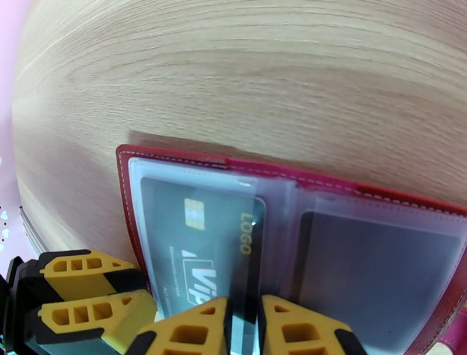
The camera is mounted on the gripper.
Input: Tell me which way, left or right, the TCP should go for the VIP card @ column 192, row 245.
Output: left
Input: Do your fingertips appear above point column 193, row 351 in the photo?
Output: yes
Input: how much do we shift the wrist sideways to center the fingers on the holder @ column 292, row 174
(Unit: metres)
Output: 0.013 right
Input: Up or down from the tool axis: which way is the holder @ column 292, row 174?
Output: up
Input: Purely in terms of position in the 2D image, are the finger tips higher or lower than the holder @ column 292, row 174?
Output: lower
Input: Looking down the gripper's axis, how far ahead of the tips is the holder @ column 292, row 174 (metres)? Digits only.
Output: 0.010
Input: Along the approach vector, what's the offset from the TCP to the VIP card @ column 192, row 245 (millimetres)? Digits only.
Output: 15
